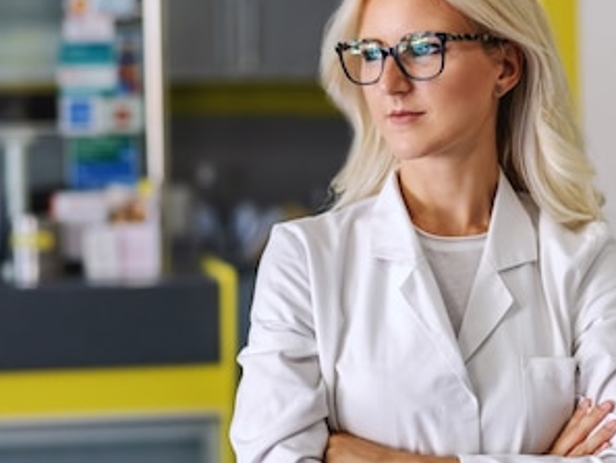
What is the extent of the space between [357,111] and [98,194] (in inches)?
101

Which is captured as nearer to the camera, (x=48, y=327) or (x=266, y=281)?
(x=266, y=281)

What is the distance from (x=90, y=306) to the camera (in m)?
4.41

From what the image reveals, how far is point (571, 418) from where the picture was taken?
6.91 feet

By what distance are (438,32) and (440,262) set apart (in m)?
0.26

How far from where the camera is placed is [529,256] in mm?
2148

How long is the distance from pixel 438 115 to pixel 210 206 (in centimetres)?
503

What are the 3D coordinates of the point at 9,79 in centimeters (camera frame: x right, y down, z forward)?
(-101, -51, 667)

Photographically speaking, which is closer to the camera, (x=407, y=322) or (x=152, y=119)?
(x=407, y=322)

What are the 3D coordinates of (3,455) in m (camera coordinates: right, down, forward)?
(-0.68, 0.50, 4.41)

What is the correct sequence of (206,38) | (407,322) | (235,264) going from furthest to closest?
(206,38) → (235,264) → (407,322)

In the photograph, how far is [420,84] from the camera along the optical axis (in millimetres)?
2099

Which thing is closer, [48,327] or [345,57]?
[345,57]

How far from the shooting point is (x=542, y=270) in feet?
7.05

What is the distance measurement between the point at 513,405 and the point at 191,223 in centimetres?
496

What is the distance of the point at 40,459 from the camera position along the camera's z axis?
174 inches

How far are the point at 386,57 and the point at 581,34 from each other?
2.89 metres

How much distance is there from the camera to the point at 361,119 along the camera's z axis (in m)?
2.27

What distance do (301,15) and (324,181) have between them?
2.30 ft

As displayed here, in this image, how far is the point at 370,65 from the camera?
2114 millimetres

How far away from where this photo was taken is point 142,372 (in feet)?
14.6

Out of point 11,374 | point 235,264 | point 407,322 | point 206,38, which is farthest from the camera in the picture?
point 206,38

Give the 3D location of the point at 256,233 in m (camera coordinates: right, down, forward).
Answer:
(-0.17, 0.01, 6.46)
